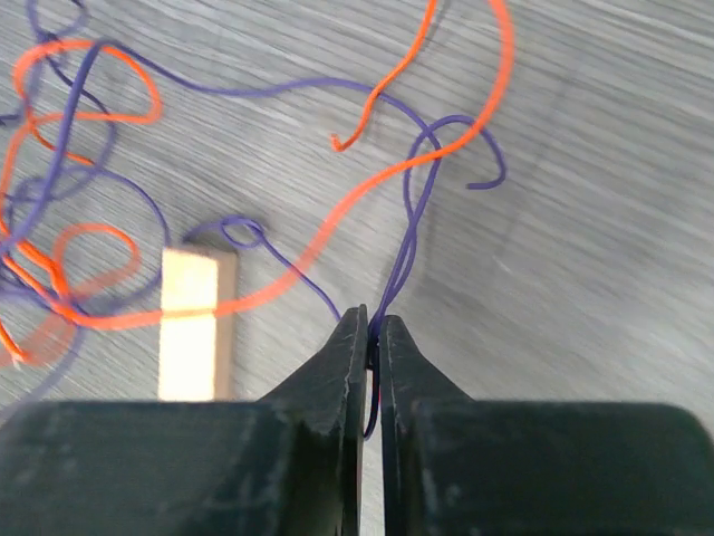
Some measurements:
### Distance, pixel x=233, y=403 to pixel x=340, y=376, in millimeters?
around 59 millimetres

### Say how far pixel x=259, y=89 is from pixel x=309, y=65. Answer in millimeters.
around 21 millimetres

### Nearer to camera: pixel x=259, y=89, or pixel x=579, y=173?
pixel x=579, y=173

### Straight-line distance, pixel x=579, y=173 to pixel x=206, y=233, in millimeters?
around 138 millimetres

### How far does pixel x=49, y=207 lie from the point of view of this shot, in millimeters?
around 223 millimetres

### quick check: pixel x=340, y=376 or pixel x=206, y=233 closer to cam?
pixel x=340, y=376

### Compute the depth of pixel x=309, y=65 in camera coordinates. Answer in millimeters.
around 167 millimetres

